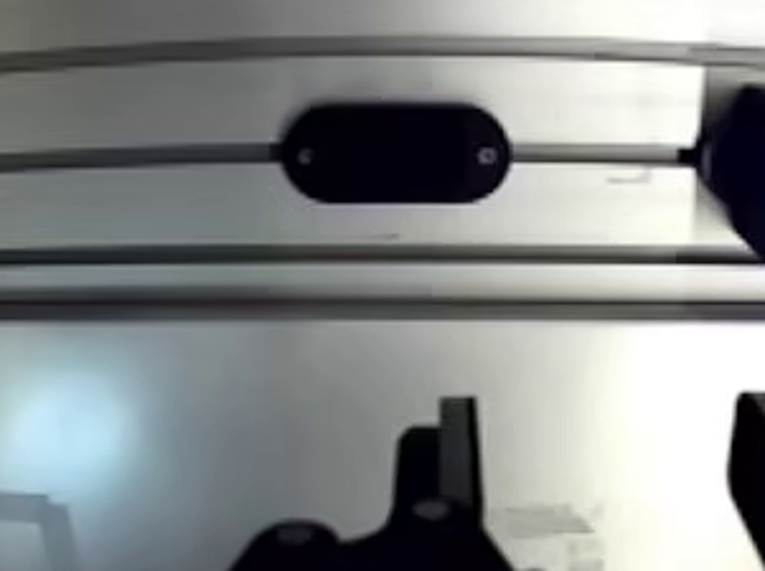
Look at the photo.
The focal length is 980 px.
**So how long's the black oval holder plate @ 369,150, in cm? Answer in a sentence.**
The estimated length of the black oval holder plate @ 369,150 is 10.4 cm.

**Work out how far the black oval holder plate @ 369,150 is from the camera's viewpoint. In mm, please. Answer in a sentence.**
Looking through the camera, the black oval holder plate @ 369,150 is about 434 mm away.

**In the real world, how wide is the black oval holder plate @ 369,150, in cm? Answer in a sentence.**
A gripper closing on the black oval holder plate @ 369,150 needs an opening of about 4.4 cm.

